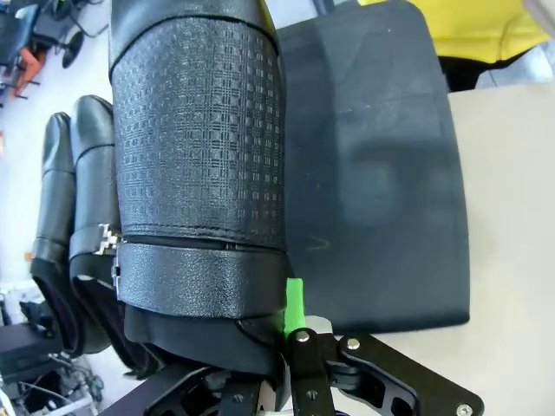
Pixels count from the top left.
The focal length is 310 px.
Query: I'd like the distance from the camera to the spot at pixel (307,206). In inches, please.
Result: 9.5 in
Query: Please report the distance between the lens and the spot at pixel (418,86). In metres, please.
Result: 0.190 m
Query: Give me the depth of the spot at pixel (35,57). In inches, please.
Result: 89.8 in
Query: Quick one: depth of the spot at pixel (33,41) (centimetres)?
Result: 215.4 cm
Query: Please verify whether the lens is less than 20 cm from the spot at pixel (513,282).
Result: No
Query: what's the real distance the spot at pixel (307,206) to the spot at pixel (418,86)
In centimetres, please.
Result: 12.2 cm
